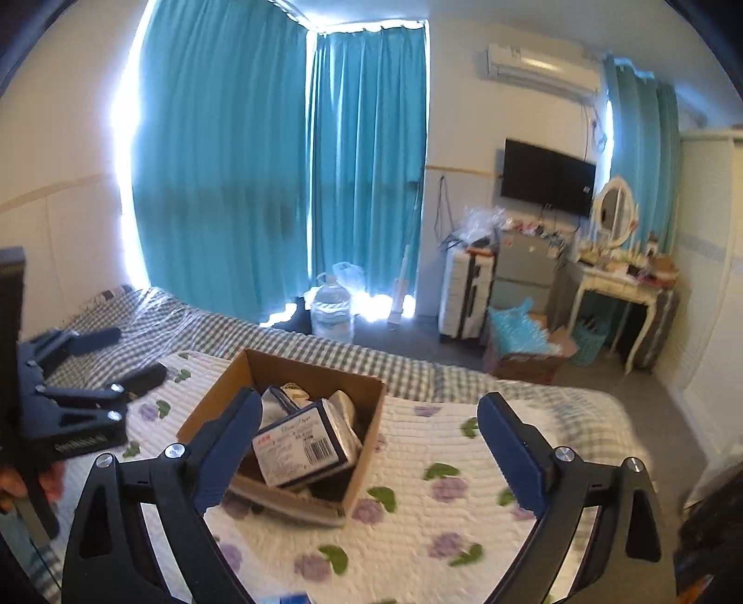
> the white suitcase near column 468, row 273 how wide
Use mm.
~302 mm
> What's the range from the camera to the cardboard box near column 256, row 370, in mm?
~417 mm
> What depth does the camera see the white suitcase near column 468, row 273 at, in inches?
~65.4 in
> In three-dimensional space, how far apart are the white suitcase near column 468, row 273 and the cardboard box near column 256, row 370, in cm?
~150.0 cm
